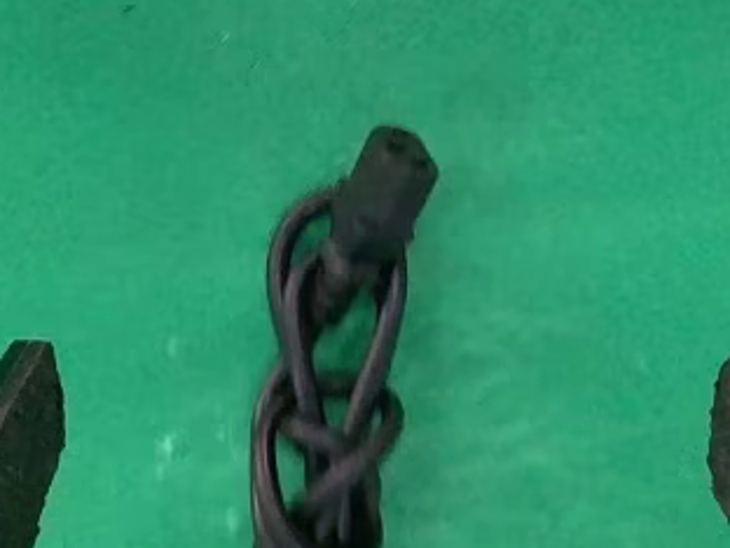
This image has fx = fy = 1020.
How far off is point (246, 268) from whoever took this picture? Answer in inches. roughly 11.7 inches
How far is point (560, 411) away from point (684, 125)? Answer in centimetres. roughly 8.8 centimetres
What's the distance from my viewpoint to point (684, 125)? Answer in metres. roughly 0.289 metres
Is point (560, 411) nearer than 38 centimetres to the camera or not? yes
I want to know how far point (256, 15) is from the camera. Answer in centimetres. roughly 28.8 centimetres
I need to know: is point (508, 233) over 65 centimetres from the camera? no
